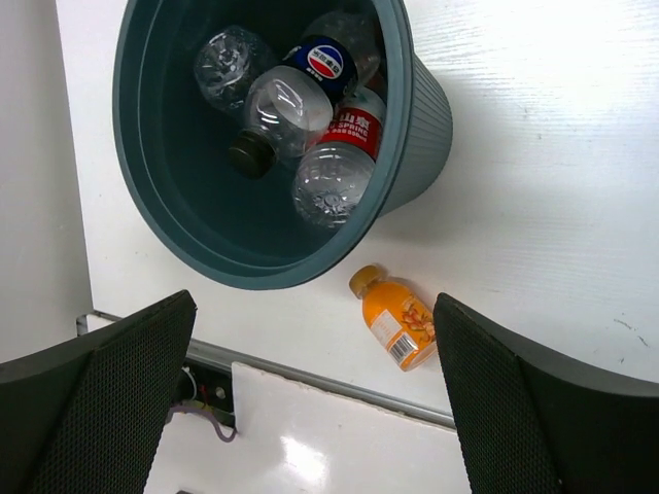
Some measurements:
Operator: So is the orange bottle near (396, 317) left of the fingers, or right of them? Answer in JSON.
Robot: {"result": "right"}
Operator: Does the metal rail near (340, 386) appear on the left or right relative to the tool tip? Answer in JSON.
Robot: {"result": "right"}
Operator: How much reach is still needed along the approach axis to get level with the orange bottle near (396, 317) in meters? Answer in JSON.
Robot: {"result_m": 0.133}
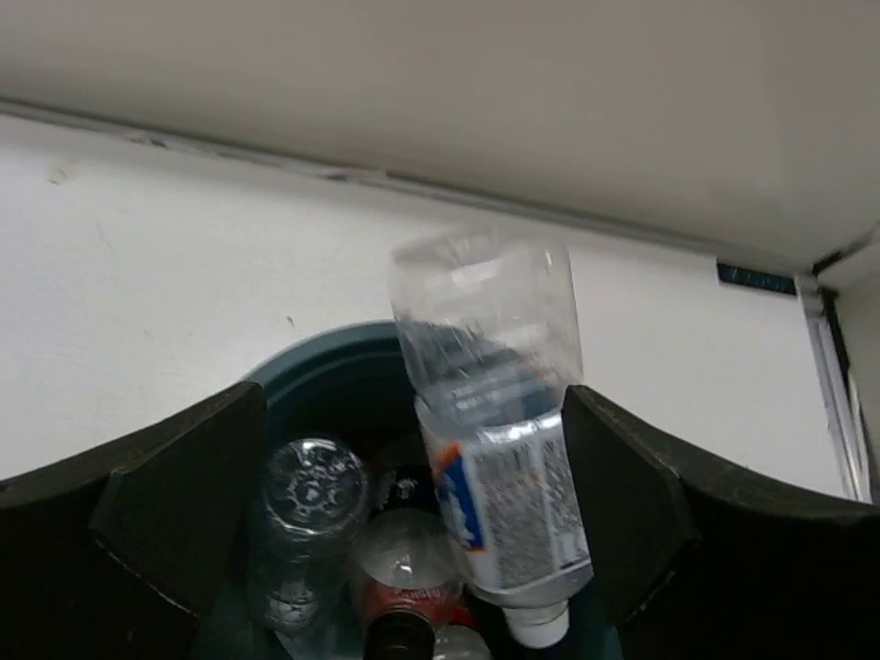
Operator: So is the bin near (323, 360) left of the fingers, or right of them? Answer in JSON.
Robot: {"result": "left"}
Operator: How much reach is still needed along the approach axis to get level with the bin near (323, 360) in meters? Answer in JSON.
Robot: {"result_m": 0.071}
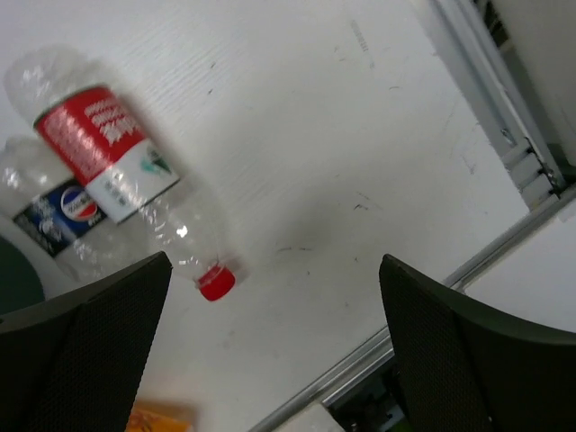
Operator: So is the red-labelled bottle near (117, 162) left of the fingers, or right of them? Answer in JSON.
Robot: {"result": "left"}
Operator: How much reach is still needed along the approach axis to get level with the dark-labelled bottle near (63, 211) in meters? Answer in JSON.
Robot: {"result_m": 0.091}
